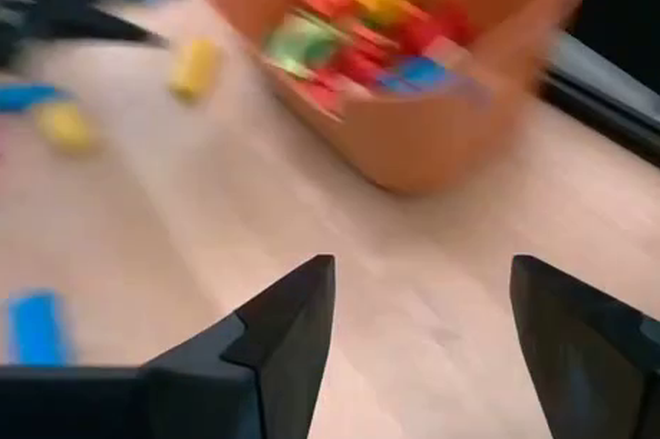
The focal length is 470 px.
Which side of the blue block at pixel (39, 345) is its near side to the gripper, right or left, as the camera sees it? right
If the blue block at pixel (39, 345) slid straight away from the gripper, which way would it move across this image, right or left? left
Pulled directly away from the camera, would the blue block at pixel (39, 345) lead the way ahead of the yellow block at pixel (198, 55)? no
